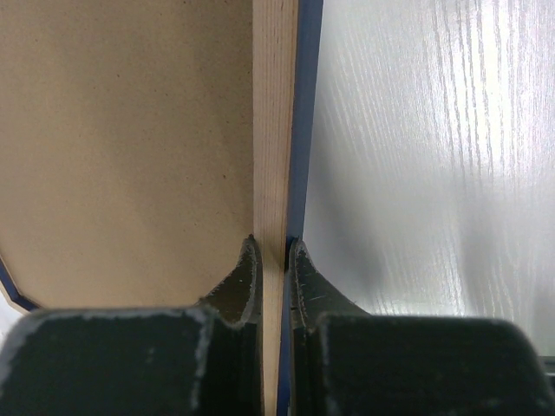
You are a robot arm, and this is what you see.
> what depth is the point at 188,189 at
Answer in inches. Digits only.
7.1
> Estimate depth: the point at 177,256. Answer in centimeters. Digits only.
21.1
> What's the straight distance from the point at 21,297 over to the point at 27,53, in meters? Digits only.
0.297
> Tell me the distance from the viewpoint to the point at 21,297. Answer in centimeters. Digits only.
37.3
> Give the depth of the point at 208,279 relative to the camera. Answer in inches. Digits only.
8.0
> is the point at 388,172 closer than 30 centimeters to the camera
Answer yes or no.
Yes
